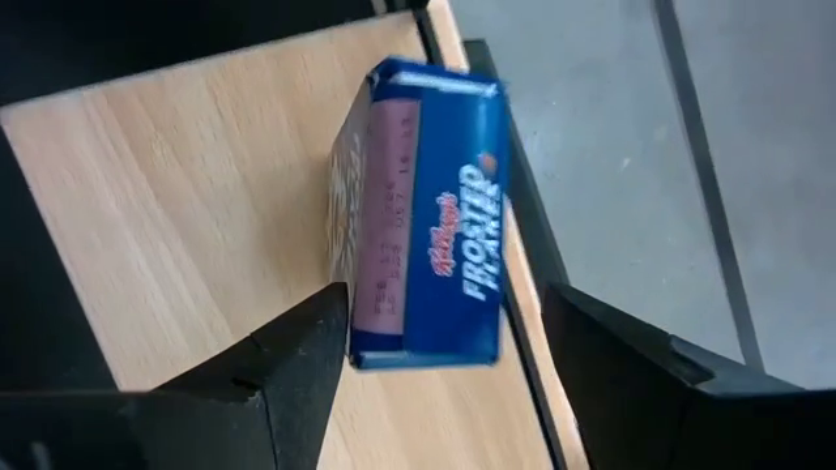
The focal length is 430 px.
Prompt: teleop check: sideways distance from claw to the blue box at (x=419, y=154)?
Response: 0.4 inches left.

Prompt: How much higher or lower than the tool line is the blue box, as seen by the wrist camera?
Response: 1.5 inches up.

